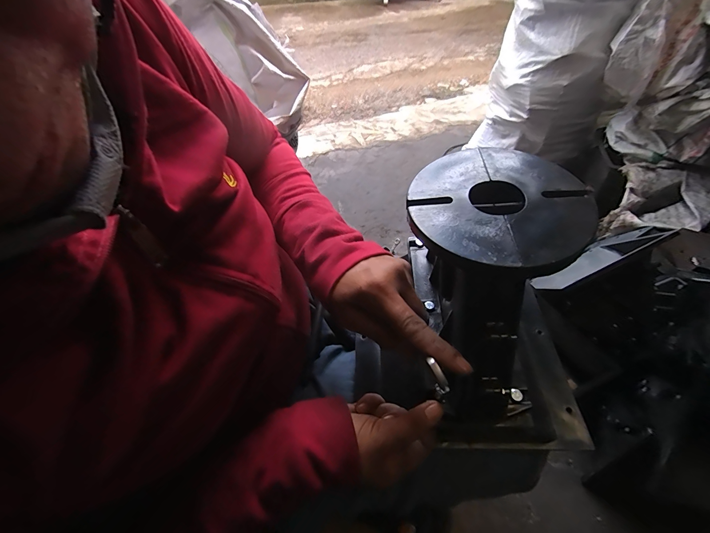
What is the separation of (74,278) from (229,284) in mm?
107

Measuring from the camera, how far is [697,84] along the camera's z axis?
2.876 ft

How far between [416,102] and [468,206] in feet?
7.56

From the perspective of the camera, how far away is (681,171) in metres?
0.97

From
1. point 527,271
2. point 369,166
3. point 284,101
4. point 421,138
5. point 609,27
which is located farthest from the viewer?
point 421,138

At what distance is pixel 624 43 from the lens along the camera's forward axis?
884mm

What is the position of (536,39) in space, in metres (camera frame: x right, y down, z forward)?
(0.607, -0.757, 1.026)

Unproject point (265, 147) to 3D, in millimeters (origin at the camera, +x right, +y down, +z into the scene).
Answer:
(-104, -139, 358)

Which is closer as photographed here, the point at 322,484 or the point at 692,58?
the point at 322,484

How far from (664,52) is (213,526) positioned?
4.576ft

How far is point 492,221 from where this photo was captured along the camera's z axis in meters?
0.20

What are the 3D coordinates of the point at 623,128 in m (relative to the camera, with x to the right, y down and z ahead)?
(0.911, -0.469, 1.042)

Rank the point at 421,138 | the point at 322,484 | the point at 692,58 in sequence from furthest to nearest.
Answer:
the point at 421,138 → the point at 692,58 → the point at 322,484

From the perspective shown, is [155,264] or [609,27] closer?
[155,264]

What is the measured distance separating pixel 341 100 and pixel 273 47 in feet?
6.14

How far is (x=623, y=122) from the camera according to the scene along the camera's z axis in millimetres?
1037

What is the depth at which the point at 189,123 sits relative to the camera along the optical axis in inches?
8.21

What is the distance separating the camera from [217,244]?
228 mm

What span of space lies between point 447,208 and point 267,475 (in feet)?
0.77

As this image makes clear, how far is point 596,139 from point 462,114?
925 millimetres

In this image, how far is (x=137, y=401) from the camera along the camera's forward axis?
164mm

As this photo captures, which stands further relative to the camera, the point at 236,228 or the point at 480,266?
the point at 236,228

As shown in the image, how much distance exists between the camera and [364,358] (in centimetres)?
37.6
